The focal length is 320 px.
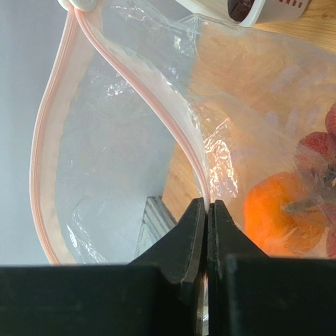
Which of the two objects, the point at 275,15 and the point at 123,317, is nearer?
the point at 123,317

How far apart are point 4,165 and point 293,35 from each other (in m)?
0.55

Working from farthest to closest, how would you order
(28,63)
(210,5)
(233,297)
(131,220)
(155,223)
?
(131,220) > (155,223) > (28,63) > (210,5) > (233,297)

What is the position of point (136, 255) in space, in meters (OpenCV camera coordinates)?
(-0.086, 0.247, 0.926)

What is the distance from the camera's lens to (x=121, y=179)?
2.526 feet

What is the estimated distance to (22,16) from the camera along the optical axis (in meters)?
0.54

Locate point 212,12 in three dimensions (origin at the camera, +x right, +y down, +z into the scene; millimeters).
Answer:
(55, -190, 390)

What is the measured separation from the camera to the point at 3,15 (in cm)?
52.9

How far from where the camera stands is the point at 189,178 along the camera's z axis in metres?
0.66

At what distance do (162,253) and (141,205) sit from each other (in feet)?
2.49

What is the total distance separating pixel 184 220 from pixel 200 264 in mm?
39

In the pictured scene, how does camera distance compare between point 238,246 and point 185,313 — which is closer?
point 185,313

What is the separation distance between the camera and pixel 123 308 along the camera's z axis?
0.03m

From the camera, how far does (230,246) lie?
8.7cm

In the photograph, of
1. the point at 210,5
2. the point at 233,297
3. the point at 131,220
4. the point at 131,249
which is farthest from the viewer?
the point at 131,249

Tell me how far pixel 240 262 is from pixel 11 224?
760 mm

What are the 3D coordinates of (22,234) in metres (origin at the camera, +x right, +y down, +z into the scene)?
(-0.310, 0.145, 0.735)

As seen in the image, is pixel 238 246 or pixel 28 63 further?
pixel 28 63

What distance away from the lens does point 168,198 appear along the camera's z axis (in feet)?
2.46

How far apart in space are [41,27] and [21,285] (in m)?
0.60

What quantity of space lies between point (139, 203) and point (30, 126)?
1.057ft

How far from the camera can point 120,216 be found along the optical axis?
832 mm

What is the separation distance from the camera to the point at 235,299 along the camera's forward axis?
31 millimetres
